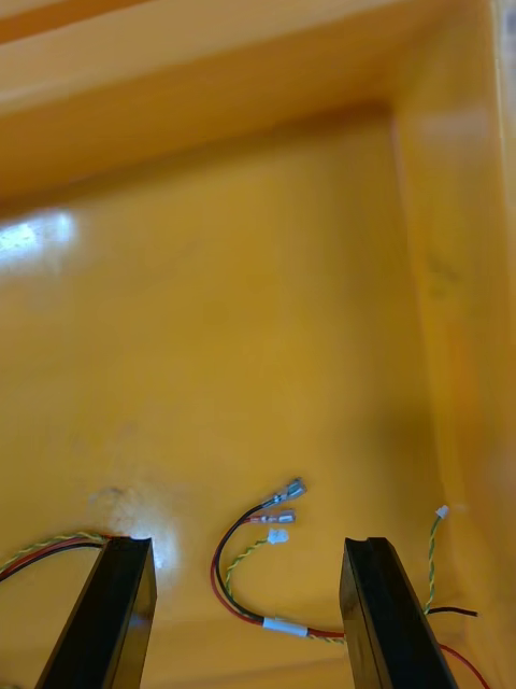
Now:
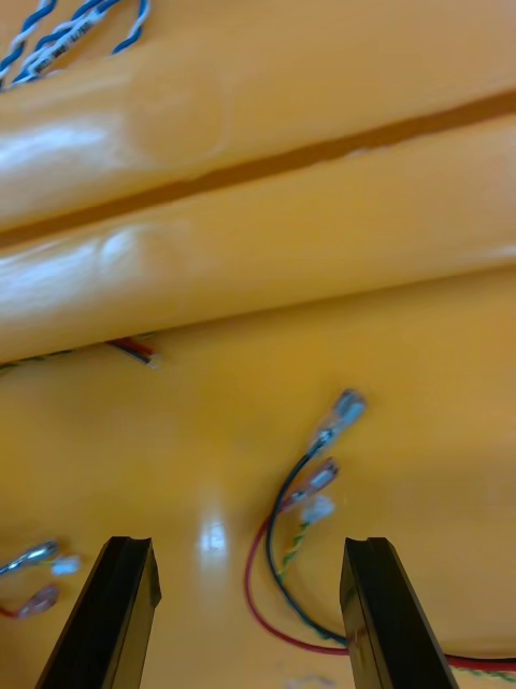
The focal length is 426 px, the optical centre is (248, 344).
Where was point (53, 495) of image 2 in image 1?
out of view
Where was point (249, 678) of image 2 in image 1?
[61, 500]
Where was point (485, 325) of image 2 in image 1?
[170, 204]
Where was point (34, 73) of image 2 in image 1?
out of view
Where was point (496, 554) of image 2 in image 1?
[208, 369]
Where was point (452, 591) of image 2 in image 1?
[186, 402]
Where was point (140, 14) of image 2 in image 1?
out of view
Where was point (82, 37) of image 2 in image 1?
out of view
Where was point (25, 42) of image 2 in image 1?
out of view
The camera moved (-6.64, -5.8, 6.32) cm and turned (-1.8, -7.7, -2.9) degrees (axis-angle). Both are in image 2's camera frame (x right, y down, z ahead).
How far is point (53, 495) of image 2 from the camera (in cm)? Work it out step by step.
Match in image 1: out of view, so can't triangulate
Depth ≈ 14.6 cm
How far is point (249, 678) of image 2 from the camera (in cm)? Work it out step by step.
Match in image 1: (61, 500)
Lens distortion: too large to triangulate
Depth ≈ 15.4 cm
